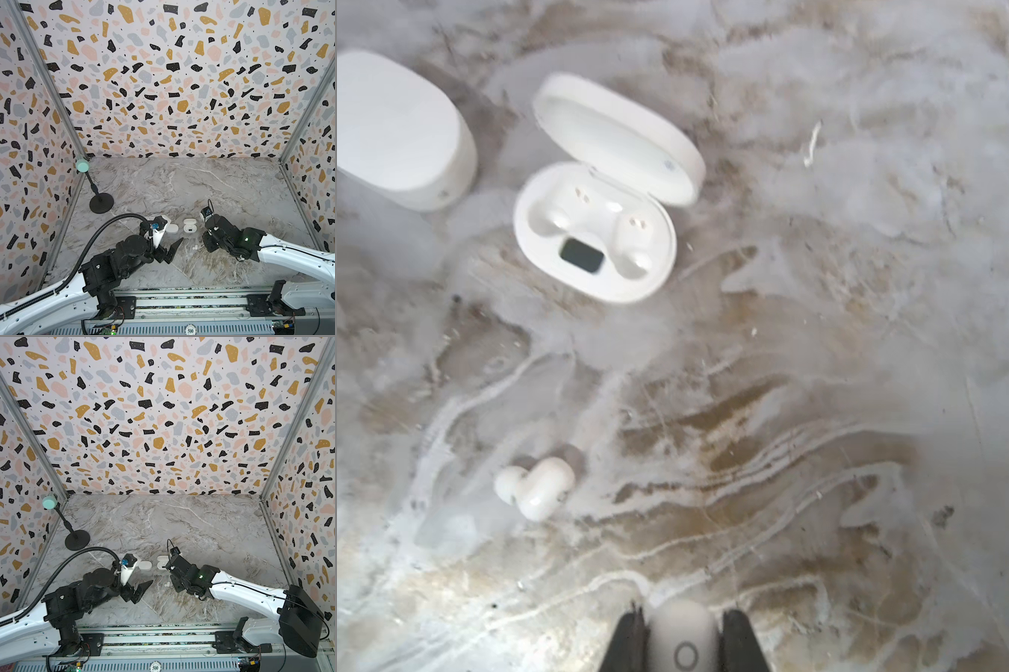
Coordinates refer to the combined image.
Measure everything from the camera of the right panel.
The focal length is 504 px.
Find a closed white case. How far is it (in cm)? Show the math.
Location: (384, 127)
Edges: (358, 181), (419, 74)
Size in the image = sqrt((419 - 358)^2 + (181 - 74)^2) = 123 px
Physical size ≈ 4.1 cm
Depth = focal length * physical size / size in the image = 504 * 4.1 / 123 = 16.8 cm
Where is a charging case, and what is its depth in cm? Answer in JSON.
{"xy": [593, 236], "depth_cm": 17.9}
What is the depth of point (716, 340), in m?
0.194
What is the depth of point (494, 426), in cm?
18.7
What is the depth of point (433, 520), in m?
0.183
